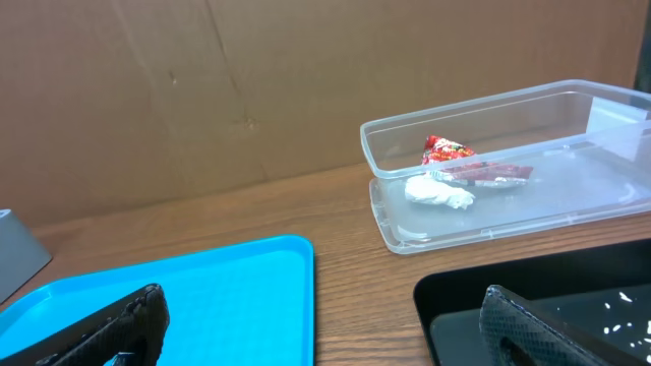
Could you estimate how far the surface at x=566, y=108 is from the camera, in cm? No need to be exact. Leave out the unit.
47
Range to the surface at x=99, y=339, in cm? No need to be exact. Leave out the unit.
7
Guess how far the surface at x=613, y=300 is from the lens. Answer in cm. No need to be exact. Leave out the unit.
27
Calculate the distance from the surface at x=566, y=108 to the surface at x=563, y=218. Answer in cm. No need to be exact. Leave out the unit.
20
I'd like to know which is nearer the camera: the surface at x=37, y=44 or the surface at x=68, y=306.
surface at x=68, y=306
Can you tell how far the surface at x=563, y=218 is from the camera, in cm? No need to be exact. Leave out the unit.
37
what's the real distance the surface at x=298, y=260 to the surface at x=37, y=44
Answer in cm. No need to be exact. Leave out the unit.
56
I want to know how far the surface at x=298, y=260 is from the camera. Answer in cm. No need to be exact. Leave out the unit.
41
